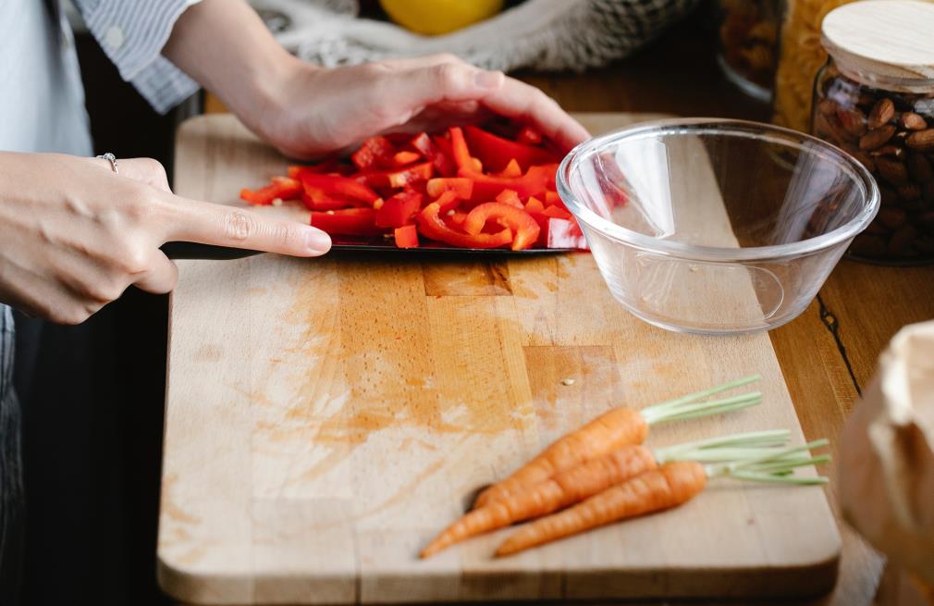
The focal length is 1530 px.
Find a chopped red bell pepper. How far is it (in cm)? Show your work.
Position in the image: (455, 236)
Opposite edges: (417, 220), (507, 243)
Span in pixels = sqrt((507 - 417)^2 + (243 - 220)^2) = 93 px
True span ≈ 4.9 cm
Distance from the camera = focal length * true span / span in pixels = 1530 * 4.9 / 93 = 80.6 cm
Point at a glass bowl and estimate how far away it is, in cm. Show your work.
Position in the image: (715, 219)
Opposite edges: (569, 208), (866, 225)
Span in pixels = sqrt((866 - 569)^2 + (225 - 208)^2) = 297 px
True span ≈ 15.8 cm
Distance from the camera = focal length * true span / span in pixels = 1530 * 15.8 / 297 = 81.4 cm
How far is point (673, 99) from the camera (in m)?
1.052
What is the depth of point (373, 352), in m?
0.743
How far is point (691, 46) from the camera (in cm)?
113.5
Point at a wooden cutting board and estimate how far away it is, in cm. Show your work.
Position in the image: (434, 422)
Opposite edges: (172, 371), (826, 506)
Span in pixels = sqrt((826 - 172)^2 + (506 - 371)^2) = 668 px
True span ≈ 30.7 cm
Distance from the camera = focal length * true span / span in pixels = 1530 * 30.7 / 668 = 70.3 cm
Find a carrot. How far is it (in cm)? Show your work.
Position in the image: (594, 483)
Opposite edges: (423, 550), (787, 432)
Span in pixels = sqrt((787 - 423)^2 + (550 - 432)^2) = 383 px
True span ≈ 16.5 cm
Distance from the camera = focal length * true span / span in pixels = 1530 * 16.5 / 383 = 65.9 cm
